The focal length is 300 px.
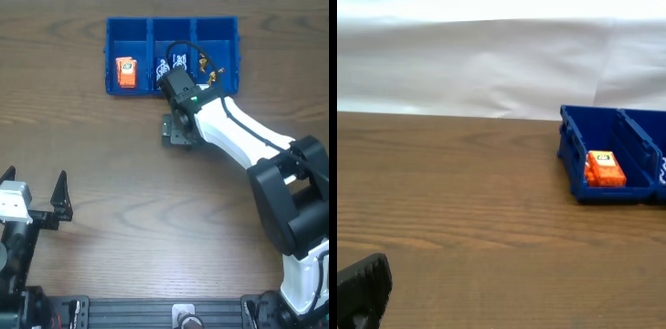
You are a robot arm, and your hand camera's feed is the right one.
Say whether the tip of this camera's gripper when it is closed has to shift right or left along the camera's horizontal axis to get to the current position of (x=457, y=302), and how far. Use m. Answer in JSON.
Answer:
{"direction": "left", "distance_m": 0.047}

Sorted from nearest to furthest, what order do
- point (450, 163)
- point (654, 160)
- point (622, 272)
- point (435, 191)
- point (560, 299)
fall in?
point (560, 299) < point (622, 272) < point (654, 160) < point (435, 191) < point (450, 163)

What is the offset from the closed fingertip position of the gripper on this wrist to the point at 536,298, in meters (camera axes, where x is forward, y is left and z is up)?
(0.178, -0.024, -0.089)

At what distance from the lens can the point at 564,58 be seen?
0.55 metres

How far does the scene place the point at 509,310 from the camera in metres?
0.26

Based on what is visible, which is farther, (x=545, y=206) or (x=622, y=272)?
(x=545, y=206)

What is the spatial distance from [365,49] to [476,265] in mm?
459

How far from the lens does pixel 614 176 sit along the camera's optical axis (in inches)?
14.70

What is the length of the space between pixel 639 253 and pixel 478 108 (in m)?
0.41

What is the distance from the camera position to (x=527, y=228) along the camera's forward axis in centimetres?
35.1

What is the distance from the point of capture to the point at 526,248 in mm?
325

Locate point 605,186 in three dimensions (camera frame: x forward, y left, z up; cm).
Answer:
(37.6, -13.7, -2.8)

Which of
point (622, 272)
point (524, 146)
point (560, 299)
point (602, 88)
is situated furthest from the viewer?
point (602, 88)

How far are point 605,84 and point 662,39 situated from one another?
0.13 m

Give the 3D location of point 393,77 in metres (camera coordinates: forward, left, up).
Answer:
(0.584, 0.205, 0.167)

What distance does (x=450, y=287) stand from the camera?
28.3 centimetres

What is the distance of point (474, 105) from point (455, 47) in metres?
0.11

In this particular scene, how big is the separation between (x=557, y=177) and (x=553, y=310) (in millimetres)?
217

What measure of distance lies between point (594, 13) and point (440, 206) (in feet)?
1.36

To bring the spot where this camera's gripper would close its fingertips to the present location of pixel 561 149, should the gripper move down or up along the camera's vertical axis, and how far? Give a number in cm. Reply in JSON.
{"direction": "up", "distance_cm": 6.1}

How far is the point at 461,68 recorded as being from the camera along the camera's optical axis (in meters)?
0.57

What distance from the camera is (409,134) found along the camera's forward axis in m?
0.54

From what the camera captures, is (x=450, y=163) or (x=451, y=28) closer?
(x=450, y=163)

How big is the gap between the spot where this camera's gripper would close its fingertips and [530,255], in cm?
23.2

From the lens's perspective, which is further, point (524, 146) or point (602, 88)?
point (602, 88)

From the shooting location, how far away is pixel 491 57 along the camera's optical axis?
55.8 centimetres

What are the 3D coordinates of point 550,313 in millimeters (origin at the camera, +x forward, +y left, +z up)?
(261, -44, -134)
